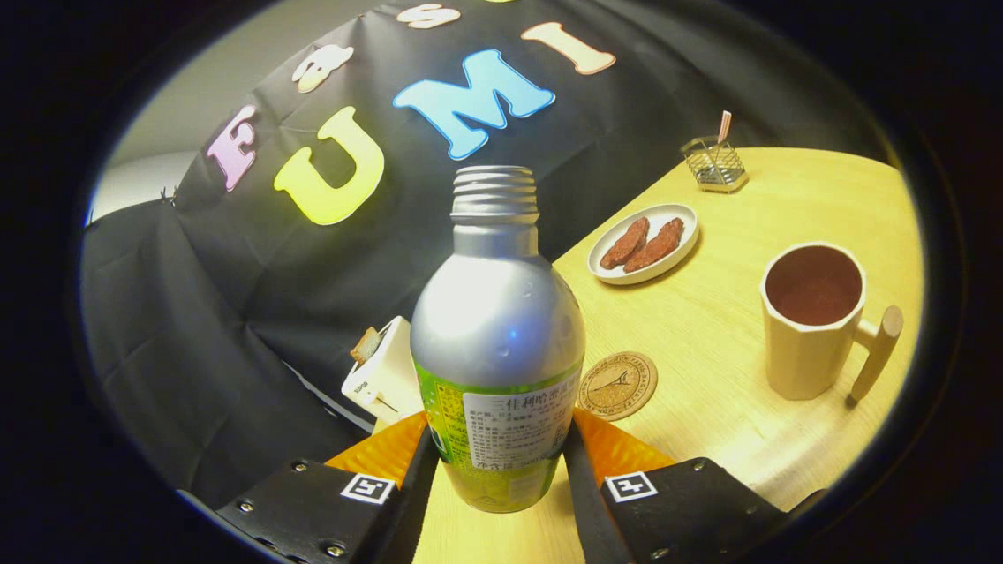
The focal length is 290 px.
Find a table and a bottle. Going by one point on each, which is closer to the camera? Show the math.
Table: pixel (724, 391), depth ≈ 19.1 cm
Bottle: pixel (496, 337), depth ≈ 7.9 cm
Compare the depths: 7.9 < 19.1
Closer: bottle
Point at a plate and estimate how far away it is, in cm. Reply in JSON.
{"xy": [644, 242], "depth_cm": 45.2}
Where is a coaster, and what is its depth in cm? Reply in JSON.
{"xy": [617, 385], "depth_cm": 27.8}
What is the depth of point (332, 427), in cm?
69.7
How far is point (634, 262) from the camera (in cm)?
41.6
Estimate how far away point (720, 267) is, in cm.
29.9
